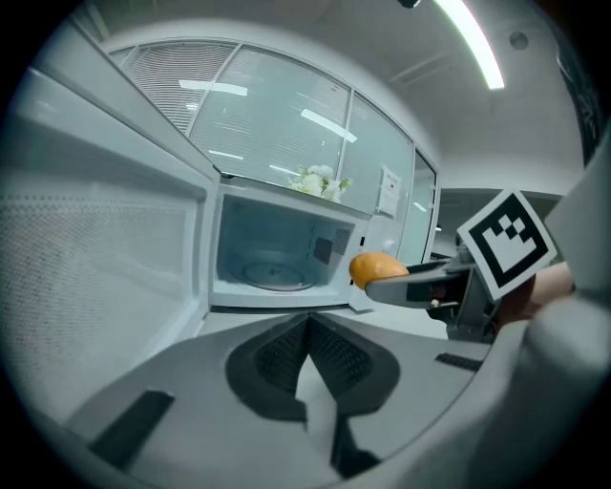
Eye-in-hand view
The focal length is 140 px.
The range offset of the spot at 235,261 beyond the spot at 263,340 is 35.1 centimetres.
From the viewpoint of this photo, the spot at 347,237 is 34.3 centimetres away.
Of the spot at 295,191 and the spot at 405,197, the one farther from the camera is the spot at 405,197.
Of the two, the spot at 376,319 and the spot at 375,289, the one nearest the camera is the spot at 375,289.
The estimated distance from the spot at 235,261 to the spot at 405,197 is 183.0 centimetres.
